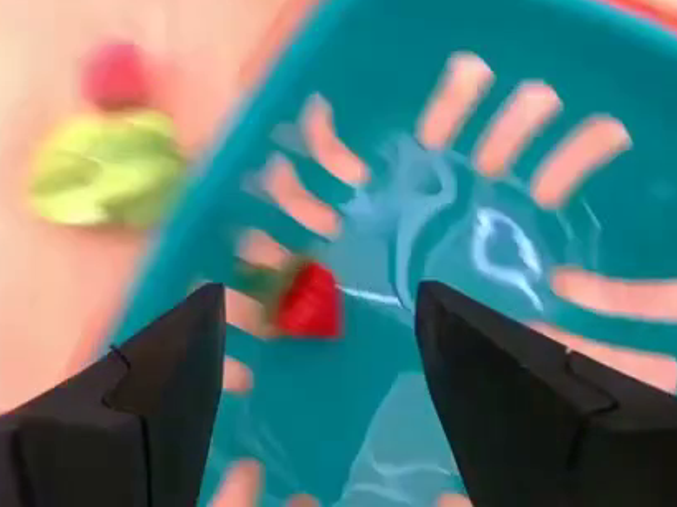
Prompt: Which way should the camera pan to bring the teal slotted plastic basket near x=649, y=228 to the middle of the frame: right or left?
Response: Right.

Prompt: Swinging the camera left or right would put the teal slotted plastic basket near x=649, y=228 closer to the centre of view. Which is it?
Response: Right.

